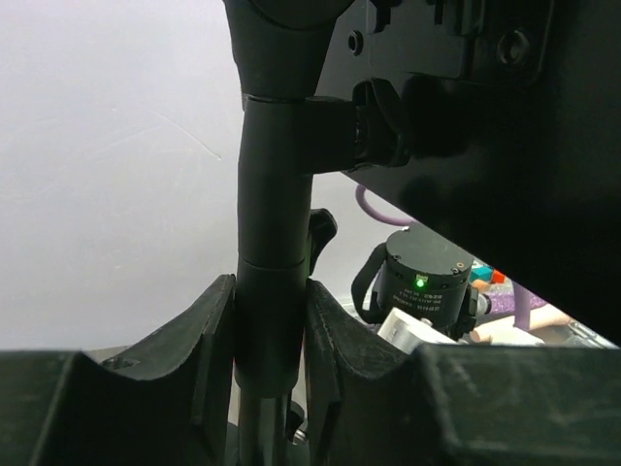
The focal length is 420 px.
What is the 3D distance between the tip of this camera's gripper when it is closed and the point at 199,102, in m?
0.520

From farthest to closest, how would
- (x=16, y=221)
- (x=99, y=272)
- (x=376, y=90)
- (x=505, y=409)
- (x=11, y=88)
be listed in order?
(x=99, y=272) → (x=16, y=221) → (x=11, y=88) → (x=376, y=90) → (x=505, y=409)

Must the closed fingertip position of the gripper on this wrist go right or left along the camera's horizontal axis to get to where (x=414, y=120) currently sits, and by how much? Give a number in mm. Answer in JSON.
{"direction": "right", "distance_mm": 46}

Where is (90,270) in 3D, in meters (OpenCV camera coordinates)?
(-0.347, 0.059, 0.632)

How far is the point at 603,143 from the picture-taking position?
0.087m

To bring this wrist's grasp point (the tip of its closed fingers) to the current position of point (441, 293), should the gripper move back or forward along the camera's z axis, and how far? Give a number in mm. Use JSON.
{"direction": "forward", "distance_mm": 118}

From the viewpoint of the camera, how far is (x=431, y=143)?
0.123m

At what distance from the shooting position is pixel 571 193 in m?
0.093

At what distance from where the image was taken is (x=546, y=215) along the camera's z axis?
99mm

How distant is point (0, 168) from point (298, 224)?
23.66 inches

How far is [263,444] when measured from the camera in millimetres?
139

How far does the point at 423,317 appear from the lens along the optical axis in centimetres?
27.8

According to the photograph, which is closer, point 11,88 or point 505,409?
point 505,409

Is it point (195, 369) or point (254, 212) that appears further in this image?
point (254, 212)

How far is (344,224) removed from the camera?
31.05 inches

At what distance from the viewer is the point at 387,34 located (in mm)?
128

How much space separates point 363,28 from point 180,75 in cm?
50.7

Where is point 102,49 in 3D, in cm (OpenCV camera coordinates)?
(-27.4, -24.1, 52.7)

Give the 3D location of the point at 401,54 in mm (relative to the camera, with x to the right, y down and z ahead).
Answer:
(26, -52, 125)

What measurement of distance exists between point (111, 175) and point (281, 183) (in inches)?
22.44

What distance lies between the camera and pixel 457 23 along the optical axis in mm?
106

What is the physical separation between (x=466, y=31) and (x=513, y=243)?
0.053 meters

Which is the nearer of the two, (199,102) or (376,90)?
(376,90)

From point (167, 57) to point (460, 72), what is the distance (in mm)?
548

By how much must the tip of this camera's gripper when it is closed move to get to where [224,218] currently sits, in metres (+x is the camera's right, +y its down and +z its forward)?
(-0.127, -0.042, 0.538)

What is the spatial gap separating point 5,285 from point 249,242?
2.159ft

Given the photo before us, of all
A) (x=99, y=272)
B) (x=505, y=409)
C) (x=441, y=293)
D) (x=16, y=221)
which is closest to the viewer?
(x=505, y=409)
